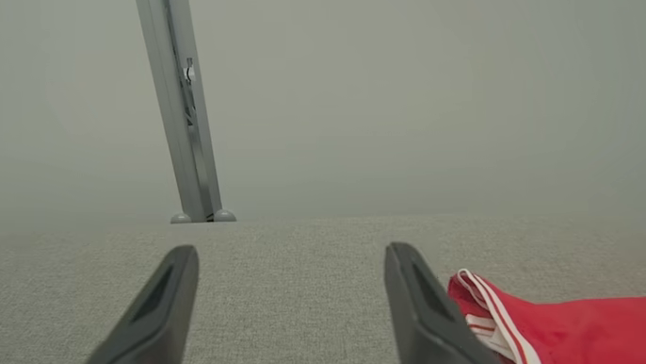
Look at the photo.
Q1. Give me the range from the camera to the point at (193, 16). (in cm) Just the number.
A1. 70.2

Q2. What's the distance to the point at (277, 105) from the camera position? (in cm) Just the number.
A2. 75.0

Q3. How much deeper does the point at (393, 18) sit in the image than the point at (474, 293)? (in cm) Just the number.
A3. 37.1

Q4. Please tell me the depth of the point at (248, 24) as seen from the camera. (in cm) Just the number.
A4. 70.3

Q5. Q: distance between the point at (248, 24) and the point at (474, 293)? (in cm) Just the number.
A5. 53.7

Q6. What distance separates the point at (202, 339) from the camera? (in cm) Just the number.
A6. 32.1

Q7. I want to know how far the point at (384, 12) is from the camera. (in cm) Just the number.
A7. 68.9

